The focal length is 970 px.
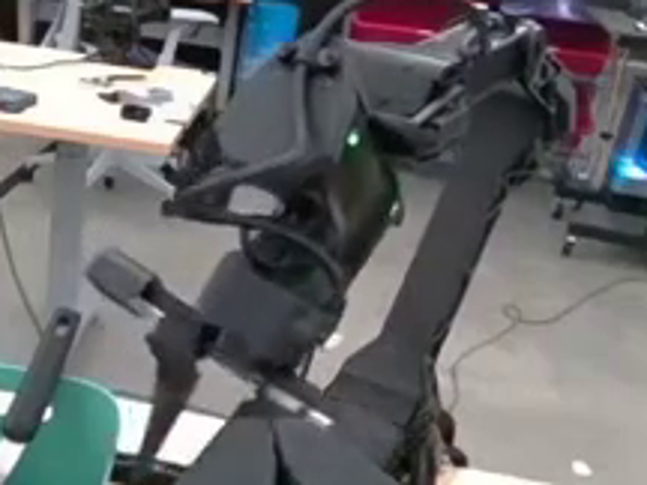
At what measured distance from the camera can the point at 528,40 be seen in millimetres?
680

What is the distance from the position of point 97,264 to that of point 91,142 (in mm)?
1519

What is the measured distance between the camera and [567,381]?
303.6cm

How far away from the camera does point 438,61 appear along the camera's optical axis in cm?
56.4

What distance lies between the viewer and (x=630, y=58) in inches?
151.31

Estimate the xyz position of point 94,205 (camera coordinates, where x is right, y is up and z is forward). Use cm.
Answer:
(-88.3, 14.3, 364.9)

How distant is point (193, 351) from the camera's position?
490 millimetres

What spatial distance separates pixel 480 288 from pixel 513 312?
0.183 meters

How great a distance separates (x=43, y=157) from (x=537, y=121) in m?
3.442

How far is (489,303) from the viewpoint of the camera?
345.1cm

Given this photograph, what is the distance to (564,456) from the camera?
263.5 centimetres

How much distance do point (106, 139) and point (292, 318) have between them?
1.547 metres

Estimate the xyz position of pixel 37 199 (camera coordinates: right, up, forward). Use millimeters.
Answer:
(-1101, 167, 3623)

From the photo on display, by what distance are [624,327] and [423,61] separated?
10.117 feet

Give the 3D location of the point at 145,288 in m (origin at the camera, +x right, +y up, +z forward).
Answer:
(-0.093, -0.024, 0.492)

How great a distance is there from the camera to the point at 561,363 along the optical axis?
3.136m

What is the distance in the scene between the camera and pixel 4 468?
0.644 meters
